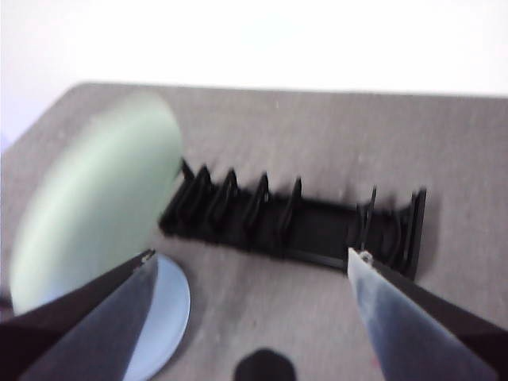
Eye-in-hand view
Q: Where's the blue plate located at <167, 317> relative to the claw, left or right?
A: Left.
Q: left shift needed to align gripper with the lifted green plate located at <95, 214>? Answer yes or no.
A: Yes.
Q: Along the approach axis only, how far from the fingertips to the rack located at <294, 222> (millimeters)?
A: 398 mm.
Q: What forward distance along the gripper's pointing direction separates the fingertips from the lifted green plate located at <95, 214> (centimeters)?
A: 16.9 cm.
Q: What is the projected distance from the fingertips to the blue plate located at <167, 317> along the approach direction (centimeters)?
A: 30.4 cm.
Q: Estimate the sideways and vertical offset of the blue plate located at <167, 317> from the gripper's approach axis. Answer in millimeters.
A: Left 135 mm, down 291 mm.
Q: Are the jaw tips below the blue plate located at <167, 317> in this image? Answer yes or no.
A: No.
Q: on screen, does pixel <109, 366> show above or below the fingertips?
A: Below.
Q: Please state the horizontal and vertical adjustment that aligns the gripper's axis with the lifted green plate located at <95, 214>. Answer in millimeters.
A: Left 143 mm, down 61 mm.
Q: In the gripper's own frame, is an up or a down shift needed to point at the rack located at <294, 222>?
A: Down.
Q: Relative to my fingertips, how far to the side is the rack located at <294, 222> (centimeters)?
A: Right 5.5 cm.
